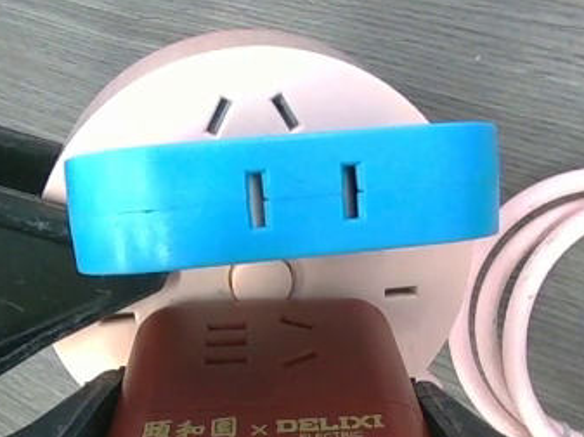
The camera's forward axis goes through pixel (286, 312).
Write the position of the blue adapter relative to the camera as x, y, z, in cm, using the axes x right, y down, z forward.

(0.0, -1.9, 10.9)

